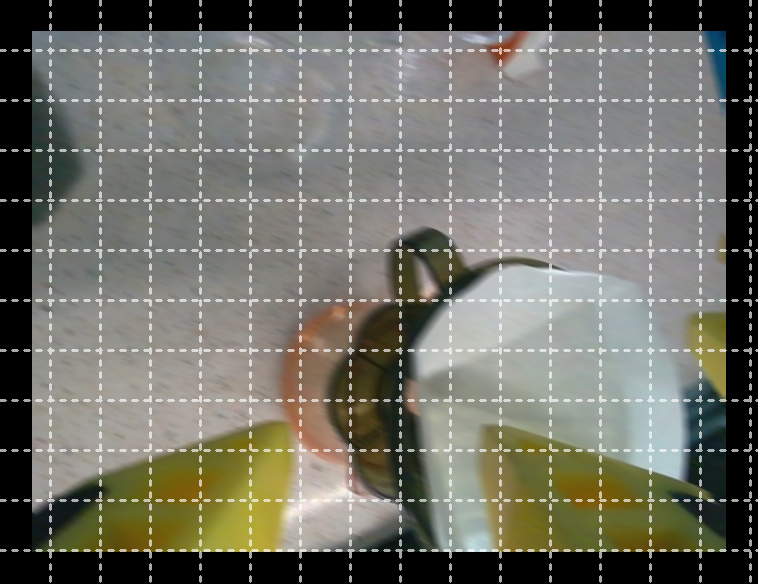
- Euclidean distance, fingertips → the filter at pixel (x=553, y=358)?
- 9.7 cm
